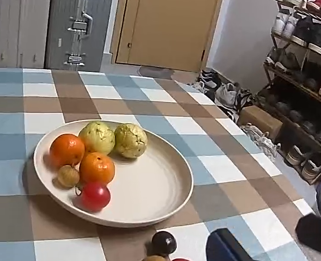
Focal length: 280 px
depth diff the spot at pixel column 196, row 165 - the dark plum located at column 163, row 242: 0.196 meters
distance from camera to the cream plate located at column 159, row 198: 0.383 meters
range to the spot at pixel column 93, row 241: 0.293 meters
